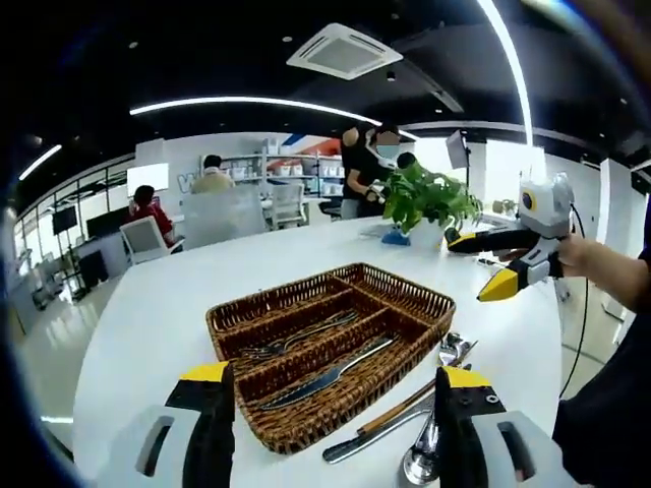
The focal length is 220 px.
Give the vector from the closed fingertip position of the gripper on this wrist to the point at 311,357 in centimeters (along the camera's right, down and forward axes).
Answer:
(-2.9, 6.6, 12.1)

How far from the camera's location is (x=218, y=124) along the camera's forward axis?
3172 mm

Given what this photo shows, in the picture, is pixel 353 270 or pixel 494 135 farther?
pixel 494 135

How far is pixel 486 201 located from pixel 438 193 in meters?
4.550

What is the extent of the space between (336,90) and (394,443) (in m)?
4.139

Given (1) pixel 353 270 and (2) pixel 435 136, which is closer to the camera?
(1) pixel 353 270

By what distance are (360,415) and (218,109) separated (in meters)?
4.963

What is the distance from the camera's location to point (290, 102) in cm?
294.4

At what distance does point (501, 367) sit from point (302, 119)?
16.596ft

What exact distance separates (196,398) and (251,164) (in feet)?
15.619

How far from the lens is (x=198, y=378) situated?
0.245 ft

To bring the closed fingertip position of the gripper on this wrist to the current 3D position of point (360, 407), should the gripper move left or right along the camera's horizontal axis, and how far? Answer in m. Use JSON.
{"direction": "right", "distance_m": 0.028}

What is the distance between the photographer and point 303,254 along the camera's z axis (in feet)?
2.322

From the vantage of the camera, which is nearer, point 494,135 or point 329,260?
point 329,260

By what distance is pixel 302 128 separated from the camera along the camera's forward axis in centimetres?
401.0

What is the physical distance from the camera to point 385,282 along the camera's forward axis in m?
0.451

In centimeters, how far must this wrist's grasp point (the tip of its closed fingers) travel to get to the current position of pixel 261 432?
10.8

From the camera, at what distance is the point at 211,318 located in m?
0.285

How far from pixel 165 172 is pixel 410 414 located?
312.8cm

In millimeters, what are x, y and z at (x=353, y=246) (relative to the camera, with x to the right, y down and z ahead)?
(59, -60, 794)

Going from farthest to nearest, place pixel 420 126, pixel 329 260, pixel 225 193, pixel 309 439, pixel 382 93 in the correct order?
pixel 420 126 → pixel 382 93 → pixel 225 193 → pixel 329 260 → pixel 309 439

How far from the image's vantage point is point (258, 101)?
8.715 ft

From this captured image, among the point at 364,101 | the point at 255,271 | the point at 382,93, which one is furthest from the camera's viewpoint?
the point at 364,101

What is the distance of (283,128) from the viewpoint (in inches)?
150.76

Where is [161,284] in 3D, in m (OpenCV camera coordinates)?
(-0.526, 0.064, 0.480)

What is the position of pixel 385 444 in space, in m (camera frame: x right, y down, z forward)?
(0.049, 0.187, 0.158)

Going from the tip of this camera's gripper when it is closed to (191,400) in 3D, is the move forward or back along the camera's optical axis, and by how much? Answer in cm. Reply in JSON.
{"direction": "back", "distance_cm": 6.5}
